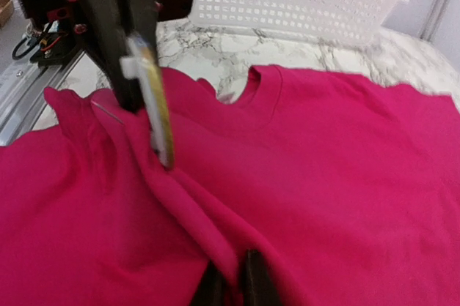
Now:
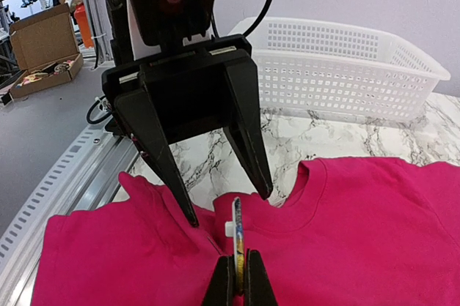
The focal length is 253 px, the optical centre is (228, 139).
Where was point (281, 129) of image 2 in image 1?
[224, 44]
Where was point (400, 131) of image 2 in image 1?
[356, 53]
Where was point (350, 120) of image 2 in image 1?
[301, 40]
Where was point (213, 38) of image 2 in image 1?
out of view
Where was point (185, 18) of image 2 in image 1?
moved
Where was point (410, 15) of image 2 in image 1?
out of view
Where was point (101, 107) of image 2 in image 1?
[28, 43]
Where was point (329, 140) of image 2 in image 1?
[279, 56]
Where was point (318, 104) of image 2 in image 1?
[265, 20]
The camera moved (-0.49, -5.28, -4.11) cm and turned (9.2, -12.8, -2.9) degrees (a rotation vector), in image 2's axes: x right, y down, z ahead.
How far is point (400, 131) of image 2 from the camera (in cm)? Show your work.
Match in image 1: (356, 53)
Lens distortion: too large to triangulate
Estimated depth: about 33.9 cm
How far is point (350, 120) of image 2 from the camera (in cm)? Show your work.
Match in image 1: (301, 40)
Lens distortion: too large to triangulate
Estimated depth: about 36.1 cm
